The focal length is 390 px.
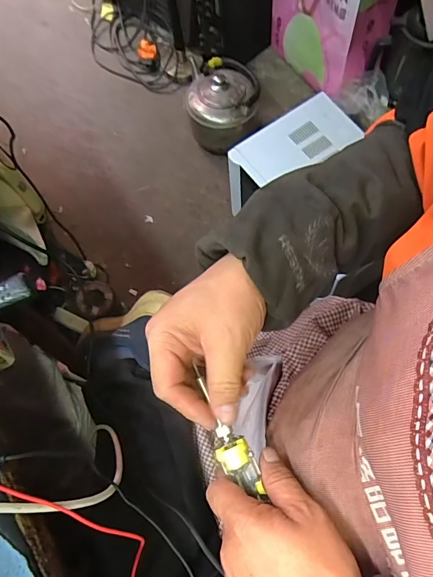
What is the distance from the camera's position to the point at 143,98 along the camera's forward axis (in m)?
1.65

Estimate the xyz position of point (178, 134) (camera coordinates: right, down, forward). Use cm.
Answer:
(-11.9, -50.5, 154.8)

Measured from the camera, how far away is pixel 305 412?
311mm

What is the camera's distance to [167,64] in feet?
5.53

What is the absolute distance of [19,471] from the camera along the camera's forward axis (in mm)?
686

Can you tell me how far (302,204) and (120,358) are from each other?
1.121 ft

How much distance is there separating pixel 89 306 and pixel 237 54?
112.2 centimetres

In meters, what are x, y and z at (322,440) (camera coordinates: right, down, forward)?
(0.084, 0.121, 0.279)

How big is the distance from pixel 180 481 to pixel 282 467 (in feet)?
0.72

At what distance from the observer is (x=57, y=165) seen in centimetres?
149.8

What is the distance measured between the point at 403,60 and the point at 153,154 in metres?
0.86

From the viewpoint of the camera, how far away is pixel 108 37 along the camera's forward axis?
1779 mm

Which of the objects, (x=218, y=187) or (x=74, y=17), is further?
(x=74, y=17)

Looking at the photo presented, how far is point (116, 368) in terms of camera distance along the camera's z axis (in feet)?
1.75

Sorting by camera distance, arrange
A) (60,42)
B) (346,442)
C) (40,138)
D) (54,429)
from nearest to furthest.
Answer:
1. (346,442)
2. (54,429)
3. (40,138)
4. (60,42)

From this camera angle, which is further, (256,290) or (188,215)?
(188,215)

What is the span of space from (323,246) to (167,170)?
1246 mm

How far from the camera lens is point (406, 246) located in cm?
27.8

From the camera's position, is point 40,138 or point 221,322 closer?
point 221,322

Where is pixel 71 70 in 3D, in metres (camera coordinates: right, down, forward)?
(-0.522, -0.763, 1.728)

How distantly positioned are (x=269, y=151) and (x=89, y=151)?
0.71 metres

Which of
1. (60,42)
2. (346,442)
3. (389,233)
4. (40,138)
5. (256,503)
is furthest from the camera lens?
(60,42)

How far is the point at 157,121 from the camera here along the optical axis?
1589mm
